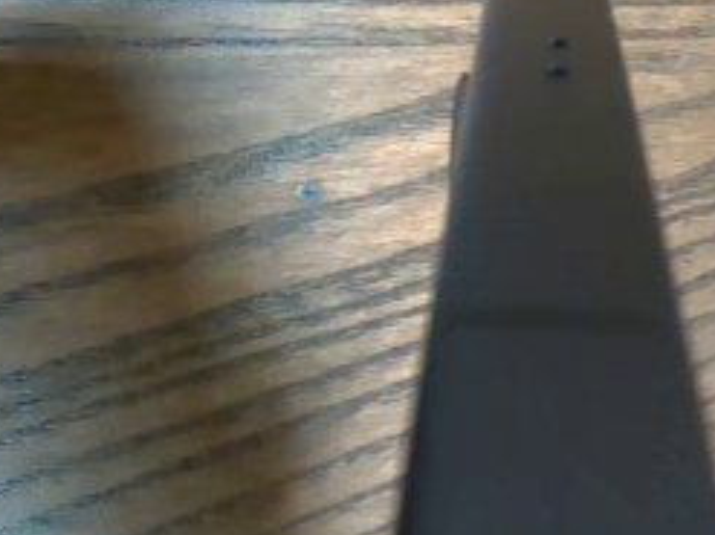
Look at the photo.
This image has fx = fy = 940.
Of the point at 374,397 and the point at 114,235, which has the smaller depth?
point at 114,235
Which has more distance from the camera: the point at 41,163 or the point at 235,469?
point at 235,469
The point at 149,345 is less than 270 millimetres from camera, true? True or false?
True
